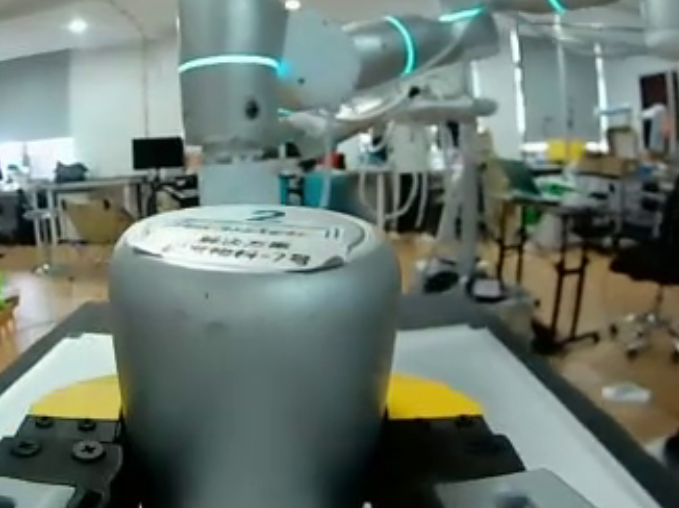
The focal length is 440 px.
how far the grey cylindrical inspection probe at (x=255, y=332) from the spot at pixel (x=459, y=186)
Answer in feet.
=> 7.4 feet
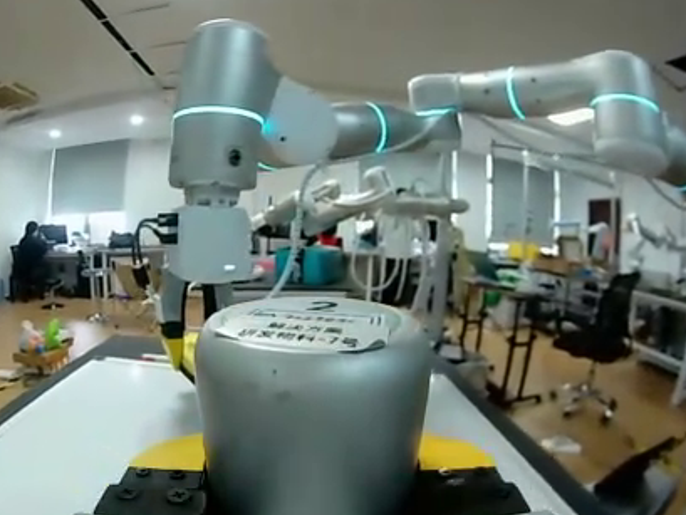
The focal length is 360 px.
how far the spot at pixel (x=145, y=420) from the probe at (x=311, y=431)
Answer in feet.
=> 1.3 feet
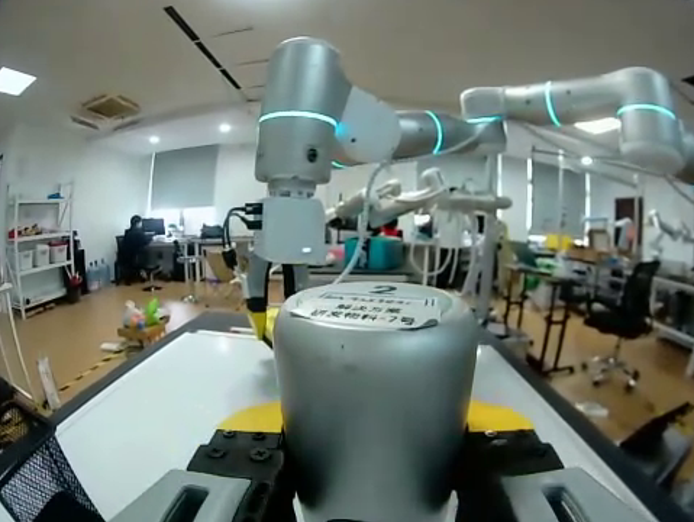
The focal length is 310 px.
how far the probe at (x=374, y=398) from the spot at pixel (x=539, y=74)
Answer in feet.
=> 11.4 feet
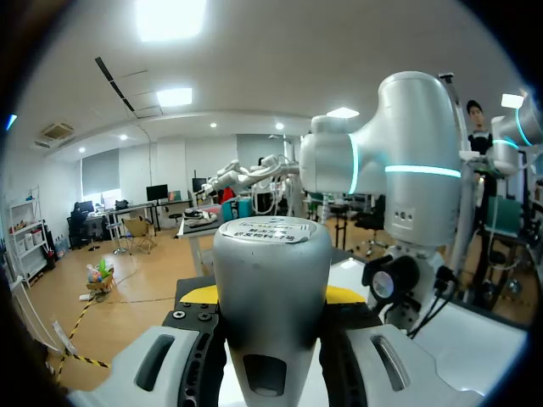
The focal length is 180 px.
how far the spot at pixel (x=304, y=111) from the spot at pixel (x=223, y=119)
Answer in feet.
=> 6.2 feet
